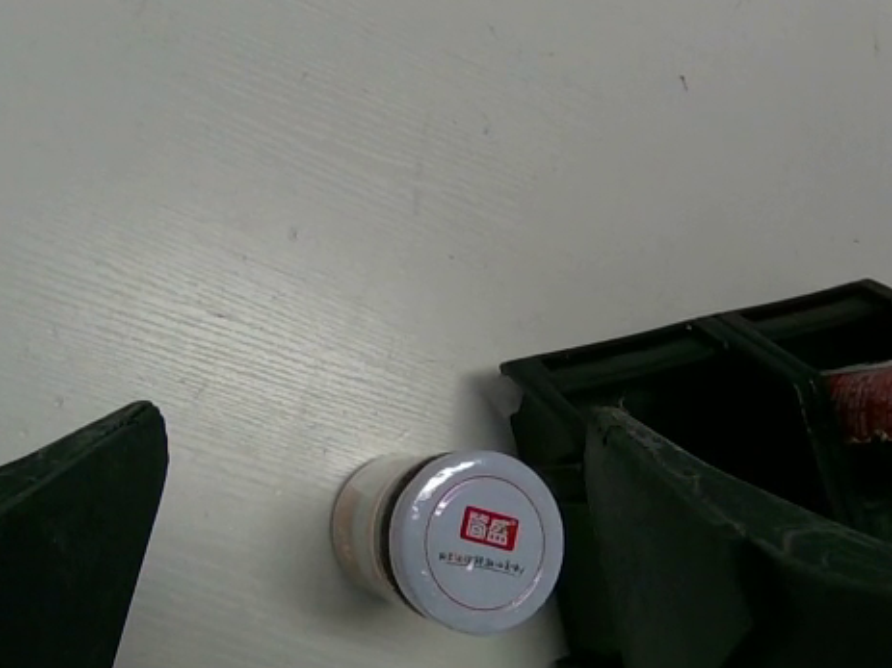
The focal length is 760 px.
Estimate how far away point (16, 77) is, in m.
0.321
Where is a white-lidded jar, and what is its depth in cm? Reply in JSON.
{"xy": [455, 534], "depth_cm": 25.0}
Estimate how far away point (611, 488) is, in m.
0.130
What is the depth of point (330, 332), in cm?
34.7
